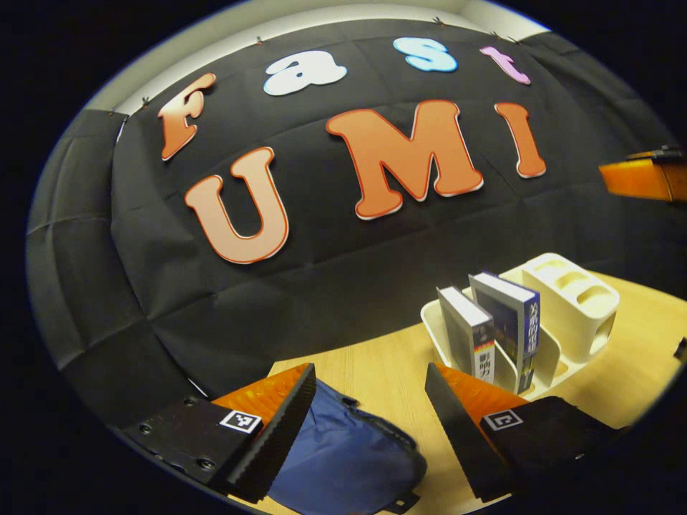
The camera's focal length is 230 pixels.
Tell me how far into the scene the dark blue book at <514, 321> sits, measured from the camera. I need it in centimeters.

Somewhere near 25.0 cm.

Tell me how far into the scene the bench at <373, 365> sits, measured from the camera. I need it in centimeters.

Somewhere near 56.2 cm.

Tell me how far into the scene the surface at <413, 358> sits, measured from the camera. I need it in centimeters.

Somewhere near 52.6 cm.

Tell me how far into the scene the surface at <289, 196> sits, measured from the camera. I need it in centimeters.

Somewhere near 55.1 cm.

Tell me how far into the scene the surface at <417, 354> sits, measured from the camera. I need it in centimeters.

Somewhere near 53.7 cm.

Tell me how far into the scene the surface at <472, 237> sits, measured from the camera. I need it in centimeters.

Somewhere near 57.1 cm.

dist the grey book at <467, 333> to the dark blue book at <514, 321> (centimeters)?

8.4 cm

